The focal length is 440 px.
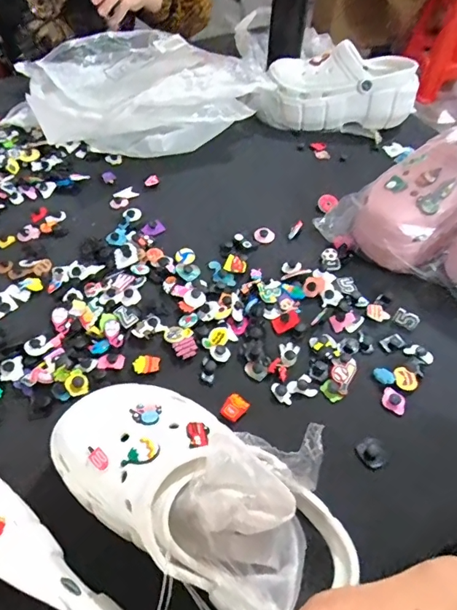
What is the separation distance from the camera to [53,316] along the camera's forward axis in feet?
1.620

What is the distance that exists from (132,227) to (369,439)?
0.388 meters

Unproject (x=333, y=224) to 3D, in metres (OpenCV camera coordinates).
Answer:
(0.143, -0.110, 0.603)

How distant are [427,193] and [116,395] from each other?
16.25 inches

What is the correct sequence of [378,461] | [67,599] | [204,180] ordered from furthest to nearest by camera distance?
[204,180] > [378,461] > [67,599]

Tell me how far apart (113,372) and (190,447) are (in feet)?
0.570

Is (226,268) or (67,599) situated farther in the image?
(226,268)

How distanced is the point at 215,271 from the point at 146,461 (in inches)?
11.33

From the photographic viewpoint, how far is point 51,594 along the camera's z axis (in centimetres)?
26.7

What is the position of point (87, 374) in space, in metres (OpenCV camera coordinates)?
(-0.145, 0.072, 0.453)

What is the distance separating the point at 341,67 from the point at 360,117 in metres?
0.082

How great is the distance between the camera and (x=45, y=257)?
549 millimetres

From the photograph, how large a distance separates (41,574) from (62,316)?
0.907ft

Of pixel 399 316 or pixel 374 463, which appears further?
pixel 399 316

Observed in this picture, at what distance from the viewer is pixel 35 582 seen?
0.269 meters

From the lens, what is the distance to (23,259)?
54.9 cm

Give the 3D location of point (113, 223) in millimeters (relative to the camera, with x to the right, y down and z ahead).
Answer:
(-156, -110, 597)

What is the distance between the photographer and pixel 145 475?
0.300 metres

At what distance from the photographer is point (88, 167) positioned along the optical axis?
26.47 inches

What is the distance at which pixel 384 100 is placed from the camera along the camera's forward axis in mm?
722

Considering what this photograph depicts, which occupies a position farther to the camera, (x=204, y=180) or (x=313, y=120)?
(x=313, y=120)

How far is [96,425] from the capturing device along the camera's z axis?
34.0 cm

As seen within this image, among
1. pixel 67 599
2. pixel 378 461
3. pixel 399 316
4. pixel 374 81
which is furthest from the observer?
pixel 374 81
